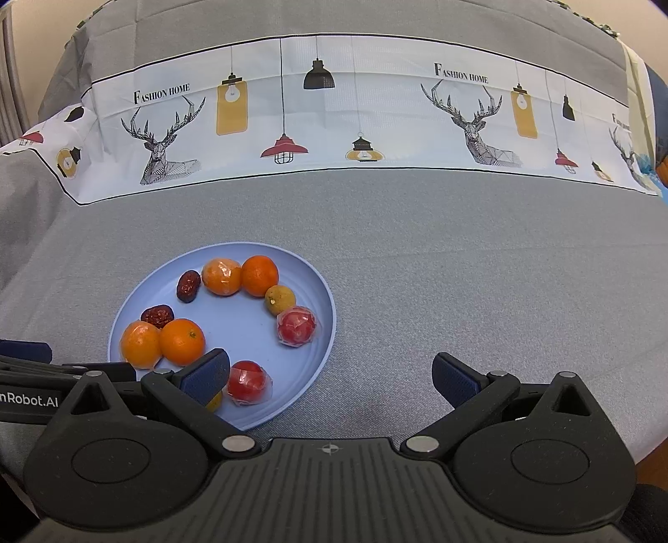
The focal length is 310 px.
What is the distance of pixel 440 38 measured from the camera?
47.7 centimetres

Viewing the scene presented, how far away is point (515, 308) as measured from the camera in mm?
269

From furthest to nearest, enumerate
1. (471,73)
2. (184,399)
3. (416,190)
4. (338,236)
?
1. (471,73)
2. (416,190)
3. (338,236)
4. (184,399)

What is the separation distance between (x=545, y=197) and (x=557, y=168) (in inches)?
7.35

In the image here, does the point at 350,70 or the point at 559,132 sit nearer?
the point at 350,70

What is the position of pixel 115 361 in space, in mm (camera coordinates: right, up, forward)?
(-181, -69, 210)

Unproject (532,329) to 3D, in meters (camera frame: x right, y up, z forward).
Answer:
(0.191, -0.048, 0.251)

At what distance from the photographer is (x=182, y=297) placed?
0.276 meters

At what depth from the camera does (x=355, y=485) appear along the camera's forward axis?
0.046 m

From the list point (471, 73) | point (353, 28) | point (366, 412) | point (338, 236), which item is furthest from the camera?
point (471, 73)

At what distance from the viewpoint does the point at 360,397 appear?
0.218 meters

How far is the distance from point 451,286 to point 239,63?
552 mm

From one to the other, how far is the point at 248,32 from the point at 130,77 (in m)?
0.269

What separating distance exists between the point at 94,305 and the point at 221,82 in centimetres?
47.0

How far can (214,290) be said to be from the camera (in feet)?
0.907

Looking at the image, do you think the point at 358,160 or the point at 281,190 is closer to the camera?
the point at 281,190

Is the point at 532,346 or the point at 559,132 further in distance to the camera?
the point at 559,132

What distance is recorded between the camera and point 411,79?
51.0 cm

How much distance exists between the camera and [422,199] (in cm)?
41.4

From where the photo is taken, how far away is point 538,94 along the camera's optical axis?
518mm

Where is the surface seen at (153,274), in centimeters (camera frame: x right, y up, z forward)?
(-17.8, 0.5, 27.6)

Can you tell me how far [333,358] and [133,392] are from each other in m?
0.178

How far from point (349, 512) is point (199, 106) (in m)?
0.654
